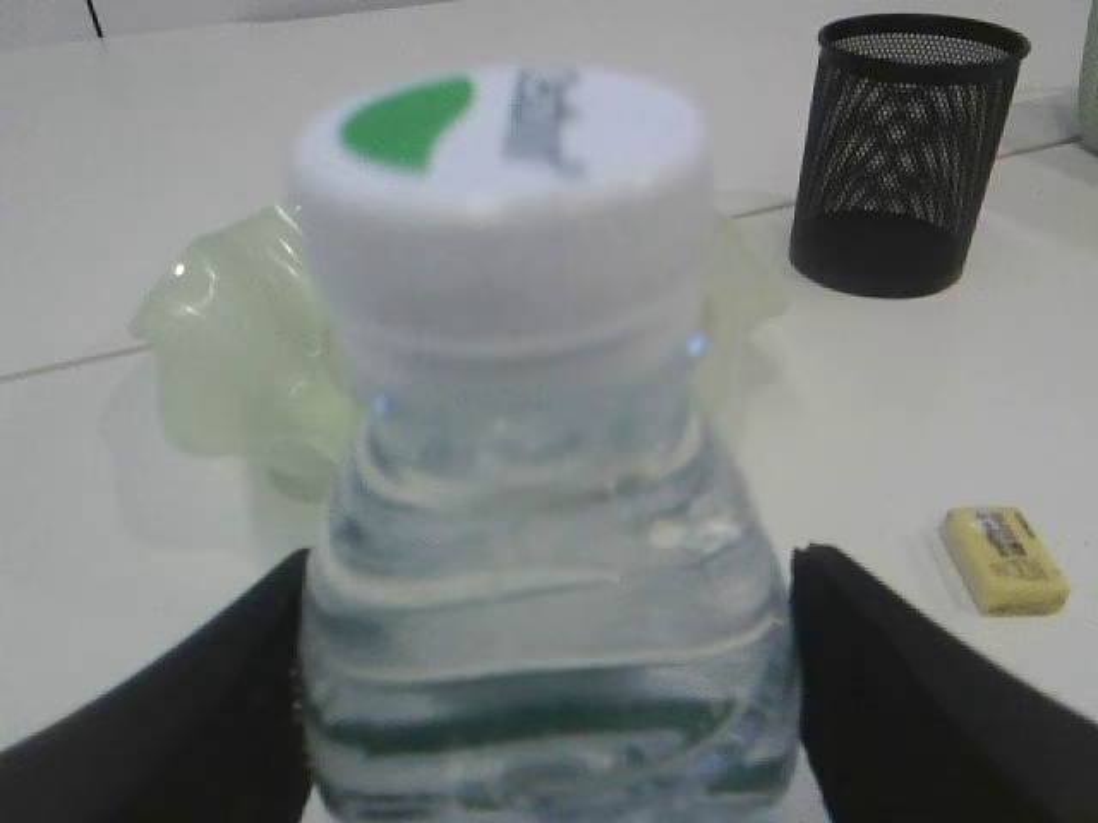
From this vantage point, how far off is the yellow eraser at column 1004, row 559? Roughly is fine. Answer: roughly 24 centimeters
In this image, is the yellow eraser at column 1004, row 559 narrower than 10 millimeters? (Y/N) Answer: N
